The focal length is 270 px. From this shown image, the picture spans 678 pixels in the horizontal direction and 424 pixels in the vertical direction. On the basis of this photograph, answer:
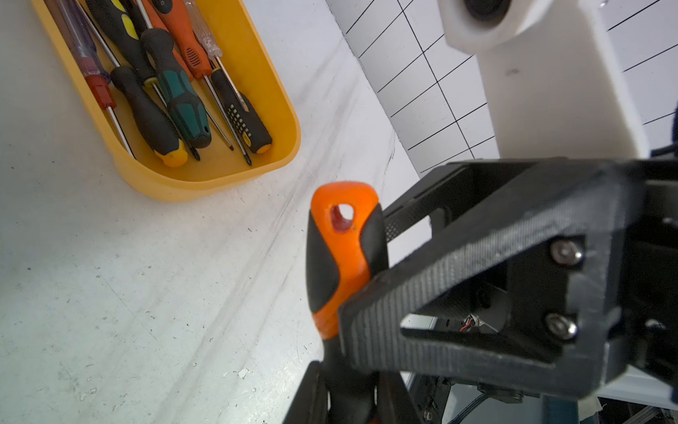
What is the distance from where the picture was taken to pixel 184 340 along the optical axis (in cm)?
22.4

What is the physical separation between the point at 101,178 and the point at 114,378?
0.14 m

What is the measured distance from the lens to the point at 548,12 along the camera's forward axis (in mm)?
75

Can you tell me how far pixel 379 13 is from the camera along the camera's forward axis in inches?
21.52

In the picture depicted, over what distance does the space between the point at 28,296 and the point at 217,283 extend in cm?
11.5

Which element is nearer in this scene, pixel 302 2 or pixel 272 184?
pixel 272 184

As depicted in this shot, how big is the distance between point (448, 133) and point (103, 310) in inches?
23.64

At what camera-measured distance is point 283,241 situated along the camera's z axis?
0.31 m

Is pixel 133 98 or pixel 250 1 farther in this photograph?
pixel 250 1

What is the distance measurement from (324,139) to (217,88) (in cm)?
15.8

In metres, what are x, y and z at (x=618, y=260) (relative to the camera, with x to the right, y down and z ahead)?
(0.078, 0.013, 0.072)

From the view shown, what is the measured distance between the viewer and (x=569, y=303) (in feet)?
0.23

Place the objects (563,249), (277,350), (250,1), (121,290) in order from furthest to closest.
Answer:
1. (250,1)
2. (277,350)
3. (121,290)
4. (563,249)

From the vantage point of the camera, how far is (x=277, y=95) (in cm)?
29.0

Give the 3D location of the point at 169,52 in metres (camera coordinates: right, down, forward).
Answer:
(-0.150, -0.132, 0.246)

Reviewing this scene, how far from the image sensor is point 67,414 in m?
0.17

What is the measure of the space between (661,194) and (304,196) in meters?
0.31

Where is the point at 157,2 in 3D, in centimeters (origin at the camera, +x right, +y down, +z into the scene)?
(-17.1, -18.5, 26.3)

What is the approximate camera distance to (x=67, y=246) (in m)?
0.20

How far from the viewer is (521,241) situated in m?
0.07

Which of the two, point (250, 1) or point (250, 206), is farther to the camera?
point (250, 1)

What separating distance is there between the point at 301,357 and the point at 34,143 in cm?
27.6

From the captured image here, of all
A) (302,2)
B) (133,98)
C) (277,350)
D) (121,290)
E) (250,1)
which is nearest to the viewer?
(121,290)
